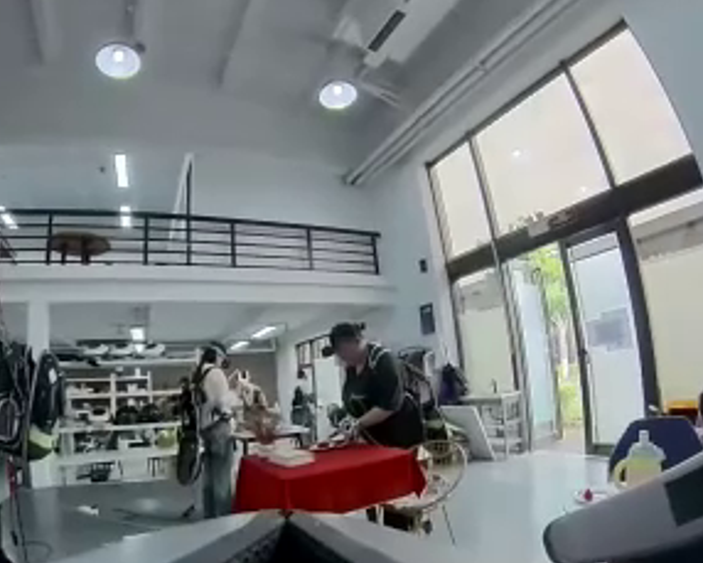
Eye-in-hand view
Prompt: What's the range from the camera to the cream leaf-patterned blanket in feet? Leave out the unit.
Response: no cream leaf-patterned blanket visible

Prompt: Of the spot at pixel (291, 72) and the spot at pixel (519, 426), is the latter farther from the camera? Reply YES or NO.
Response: NO

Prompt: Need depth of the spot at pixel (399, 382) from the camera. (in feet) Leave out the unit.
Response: 6.9

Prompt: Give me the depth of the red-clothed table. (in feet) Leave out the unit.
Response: 4.8

